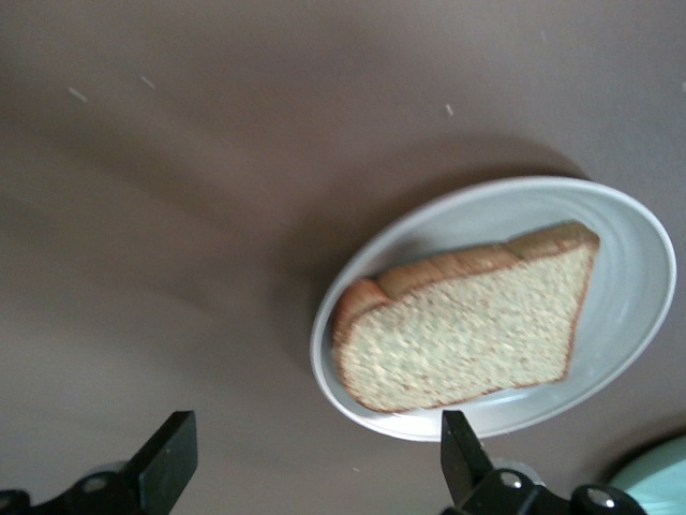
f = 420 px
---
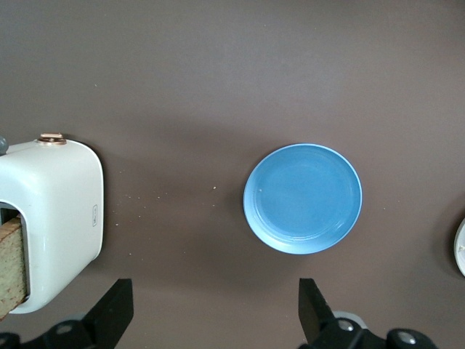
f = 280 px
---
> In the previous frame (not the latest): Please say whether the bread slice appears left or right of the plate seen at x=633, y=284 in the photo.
Left.
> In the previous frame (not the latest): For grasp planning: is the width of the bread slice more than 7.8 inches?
No.
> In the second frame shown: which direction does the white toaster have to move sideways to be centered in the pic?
Right.
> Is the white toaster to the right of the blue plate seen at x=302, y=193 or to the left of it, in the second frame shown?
Left.
